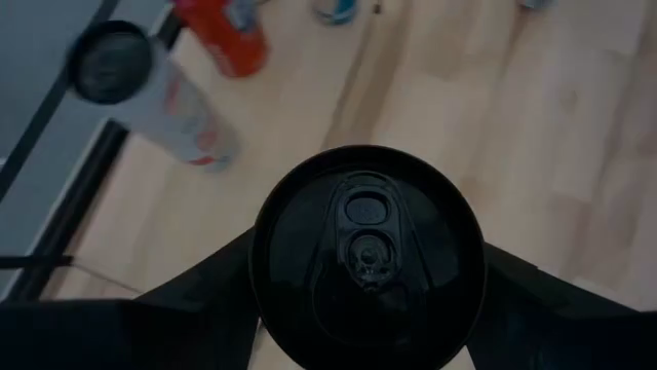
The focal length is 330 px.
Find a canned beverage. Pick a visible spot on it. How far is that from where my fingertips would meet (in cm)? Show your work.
Where the fingertips would meet: at (361, 246), depth ~ 11.0 cm
Canned beverage: at (126, 77), depth ~ 19.4 cm
Ahead = object depth - fingertip depth = 19.4 - 11.0 = 8.4 cm
Right of the fingertips ~ -13.0 cm
Down from the fingertips ~ -8.4 cm
Distance = sqrt(ahead**2 + right**2 + down**2) = sqrt(8.4**2 + (-13.0)**2 + (-8.4)**2) = 17.6 cm
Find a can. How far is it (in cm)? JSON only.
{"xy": [222, 21], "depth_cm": 27.3}
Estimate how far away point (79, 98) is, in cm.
19.2
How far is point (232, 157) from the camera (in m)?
0.332
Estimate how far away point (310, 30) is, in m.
0.365
